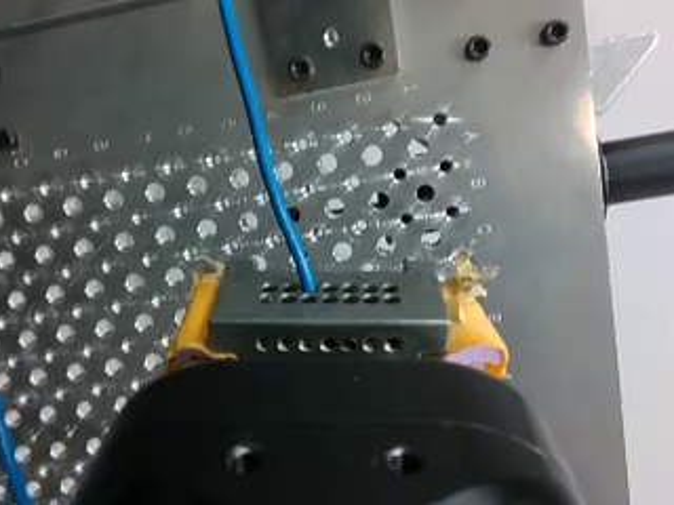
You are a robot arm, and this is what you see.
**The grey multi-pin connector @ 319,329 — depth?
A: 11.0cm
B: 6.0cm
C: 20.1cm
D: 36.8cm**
A

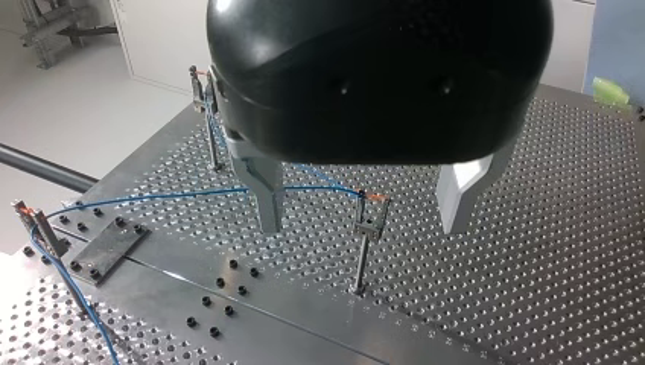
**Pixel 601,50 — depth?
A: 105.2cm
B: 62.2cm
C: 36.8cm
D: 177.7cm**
A

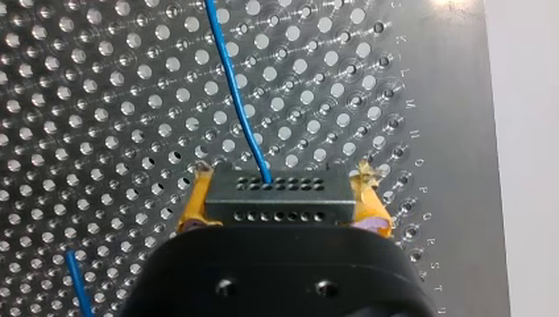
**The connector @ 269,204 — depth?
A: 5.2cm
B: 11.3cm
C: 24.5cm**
B

